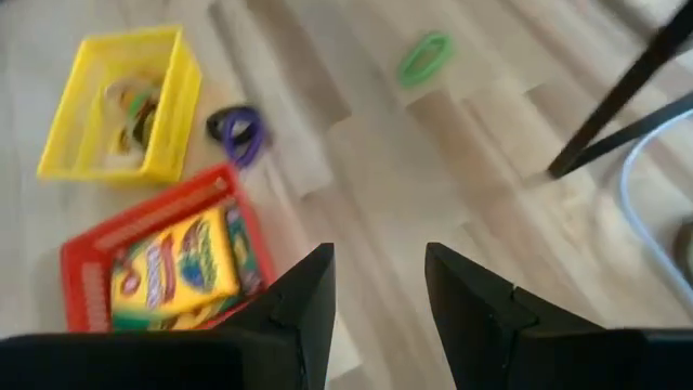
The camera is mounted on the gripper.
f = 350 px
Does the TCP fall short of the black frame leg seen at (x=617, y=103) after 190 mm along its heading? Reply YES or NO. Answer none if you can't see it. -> NO
